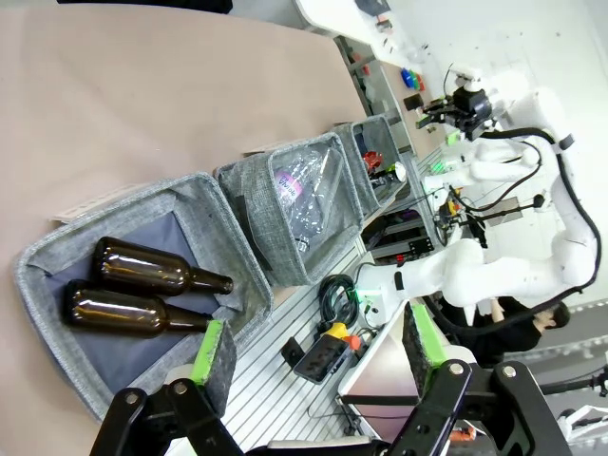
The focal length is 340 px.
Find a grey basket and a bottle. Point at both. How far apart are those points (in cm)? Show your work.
Grey basket: pixel (182, 216), depth: about 46.1 cm
Bottle: pixel (125, 266), depth: about 34.8 cm
Difference across the image: about 6.8 cm
Depth difference = 46.1 - 34.8 = 11.3 cm
Total distance = sqrt(difference across the image^2 + depth difference^2) = sqrt(6.8^2 + 11.3^2) = 13.2 cm
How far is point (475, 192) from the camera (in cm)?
280.9
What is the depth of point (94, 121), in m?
0.39
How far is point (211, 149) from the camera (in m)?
0.55
